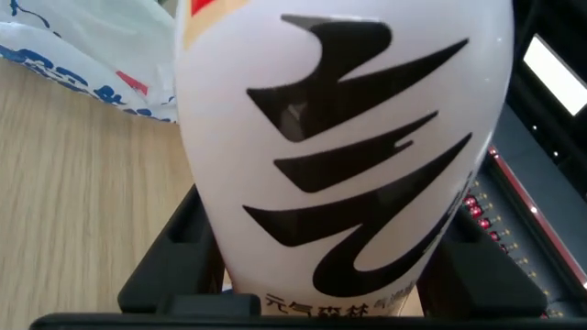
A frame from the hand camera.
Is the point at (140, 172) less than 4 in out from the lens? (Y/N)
N.
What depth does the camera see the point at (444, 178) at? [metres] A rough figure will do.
Approx. 0.06 m.
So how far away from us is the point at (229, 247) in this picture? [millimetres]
Approx. 77 mm.
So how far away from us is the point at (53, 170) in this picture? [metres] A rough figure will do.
Approx. 0.17 m.
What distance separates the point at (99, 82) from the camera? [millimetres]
Approx. 175 mm.
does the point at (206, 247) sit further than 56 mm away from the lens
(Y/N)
Y.
